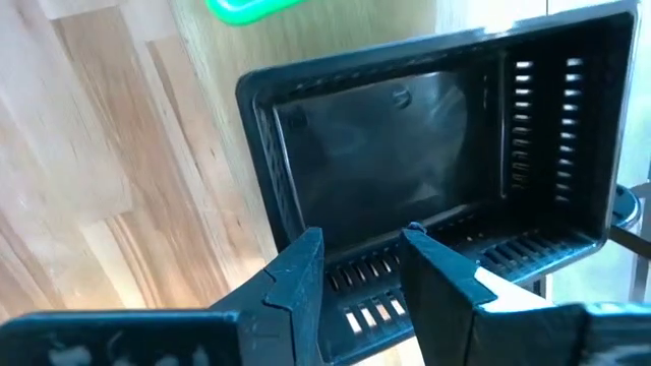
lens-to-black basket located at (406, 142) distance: 24.9cm
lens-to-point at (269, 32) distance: 20.6cm
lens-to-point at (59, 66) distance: 19.0cm
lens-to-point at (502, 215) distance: 26.8cm
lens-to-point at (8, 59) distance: 18.4cm
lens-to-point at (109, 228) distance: 22.6cm
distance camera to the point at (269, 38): 20.7cm
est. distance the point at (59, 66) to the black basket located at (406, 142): 22.5cm
